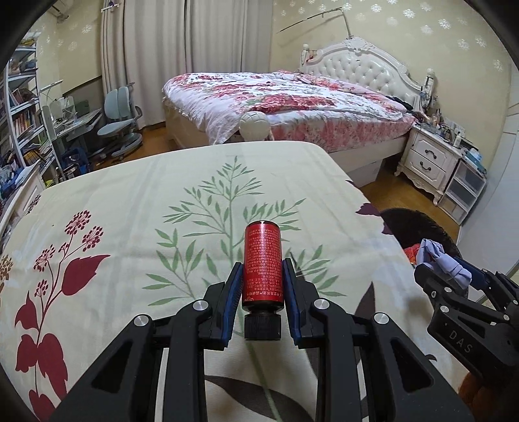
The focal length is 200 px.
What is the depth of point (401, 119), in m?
1.10
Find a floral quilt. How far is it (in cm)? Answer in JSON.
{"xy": [336, 115], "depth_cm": 74.8}
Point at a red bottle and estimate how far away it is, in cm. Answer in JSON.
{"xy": [262, 298], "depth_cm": 9.2}
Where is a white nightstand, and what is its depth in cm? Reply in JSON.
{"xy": [418, 163], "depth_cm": 130.6}
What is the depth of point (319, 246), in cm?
20.0
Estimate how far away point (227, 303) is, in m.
0.08
